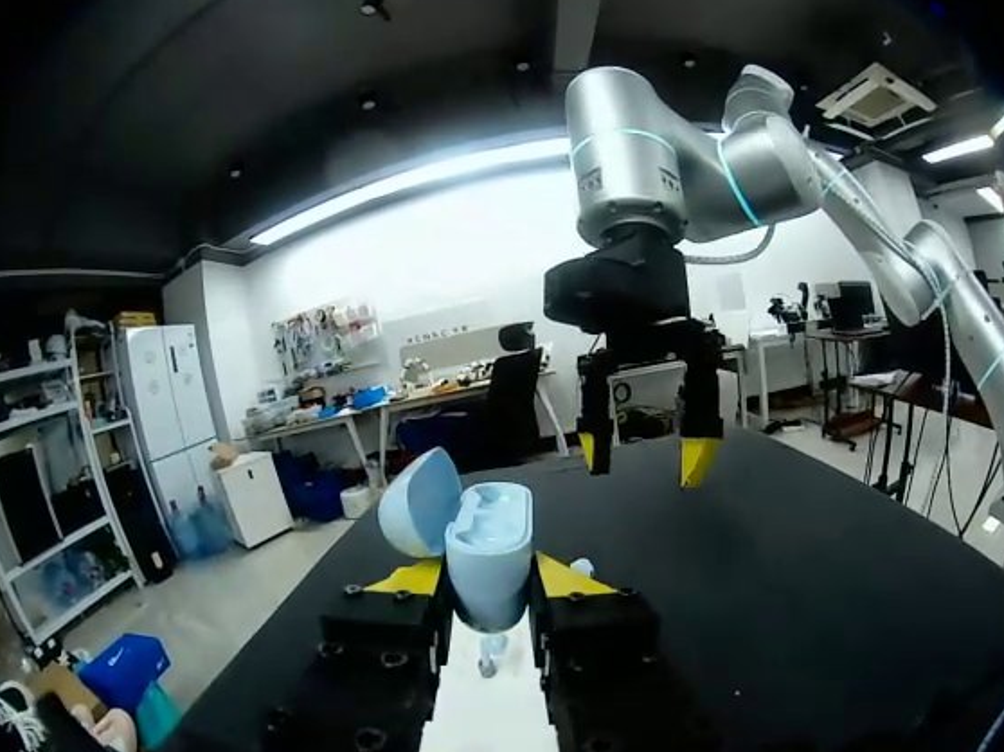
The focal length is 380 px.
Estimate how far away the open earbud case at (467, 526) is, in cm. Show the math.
Physical size ≈ 4.6 cm
Edge pixels: (408, 467), (524, 583)
Apparent size = √((524 − 408)² + (583 − 467)²) = 164 px
Distance = focal length × physical size / apparent size = 380 × 4.6 / 164 = 10.7 cm
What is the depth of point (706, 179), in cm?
25.7
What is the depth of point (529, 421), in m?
2.254
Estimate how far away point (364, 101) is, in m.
2.080
